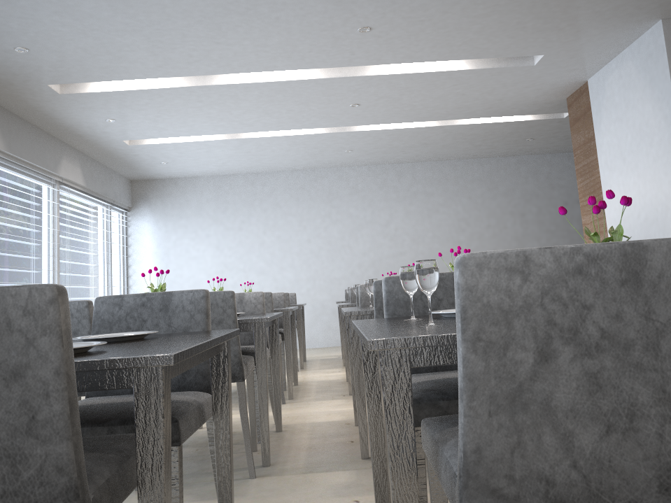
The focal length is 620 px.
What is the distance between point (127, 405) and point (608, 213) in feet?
15.9

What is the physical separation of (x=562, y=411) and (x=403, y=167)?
8.09 meters

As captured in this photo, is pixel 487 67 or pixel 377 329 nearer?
pixel 377 329

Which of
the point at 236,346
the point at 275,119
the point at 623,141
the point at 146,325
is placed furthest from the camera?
the point at 275,119

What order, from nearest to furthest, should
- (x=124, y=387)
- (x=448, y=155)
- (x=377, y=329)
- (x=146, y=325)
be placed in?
(x=124, y=387) → (x=377, y=329) → (x=146, y=325) → (x=448, y=155)

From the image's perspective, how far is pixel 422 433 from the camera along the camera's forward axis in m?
1.32

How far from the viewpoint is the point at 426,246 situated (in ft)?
28.7

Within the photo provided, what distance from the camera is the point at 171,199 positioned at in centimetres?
875

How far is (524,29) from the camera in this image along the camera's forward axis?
14.2 ft

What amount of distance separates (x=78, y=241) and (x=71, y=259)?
313 millimetres

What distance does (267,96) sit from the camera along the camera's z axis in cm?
544

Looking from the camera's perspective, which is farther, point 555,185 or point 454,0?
point 555,185

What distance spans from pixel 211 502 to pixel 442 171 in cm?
709

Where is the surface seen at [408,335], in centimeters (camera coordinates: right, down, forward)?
(13, 15, 110)

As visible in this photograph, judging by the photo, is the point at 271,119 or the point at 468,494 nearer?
the point at 468,494

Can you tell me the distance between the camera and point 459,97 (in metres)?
5.85

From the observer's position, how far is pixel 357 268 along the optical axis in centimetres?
870

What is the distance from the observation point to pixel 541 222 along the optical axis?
8.77 metres

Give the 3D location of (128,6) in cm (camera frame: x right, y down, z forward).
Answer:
(-124, -147, 361)

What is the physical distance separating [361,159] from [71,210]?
12.1 feet

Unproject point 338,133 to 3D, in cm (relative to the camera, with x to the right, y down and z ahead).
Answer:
(3, -133, 692)

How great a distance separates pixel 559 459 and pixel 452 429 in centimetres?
30

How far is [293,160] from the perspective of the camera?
8150 millimetres
